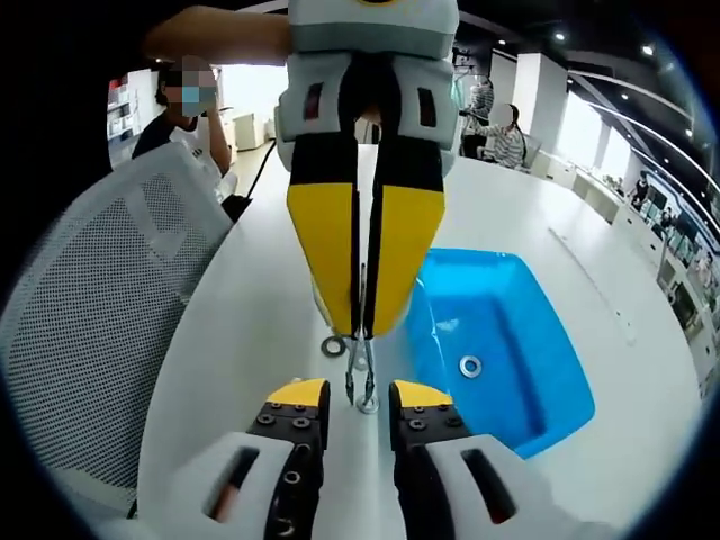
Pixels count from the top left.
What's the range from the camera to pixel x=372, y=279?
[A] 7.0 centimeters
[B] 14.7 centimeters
A

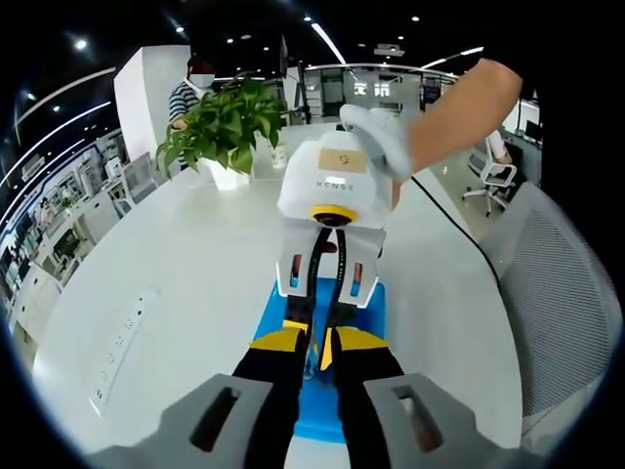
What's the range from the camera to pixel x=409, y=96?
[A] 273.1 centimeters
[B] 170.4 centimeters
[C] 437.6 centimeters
C

